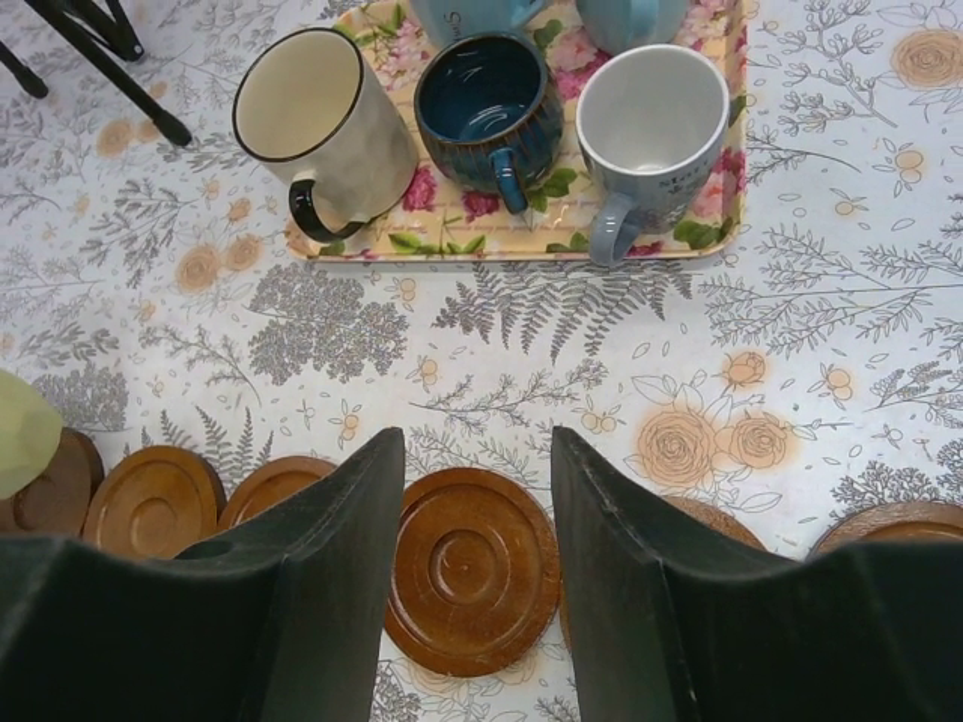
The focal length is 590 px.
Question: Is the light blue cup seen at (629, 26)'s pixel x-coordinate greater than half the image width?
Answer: yes

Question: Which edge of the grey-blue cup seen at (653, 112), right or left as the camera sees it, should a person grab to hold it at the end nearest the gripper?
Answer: left

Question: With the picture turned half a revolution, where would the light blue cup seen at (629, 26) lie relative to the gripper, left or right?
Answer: left

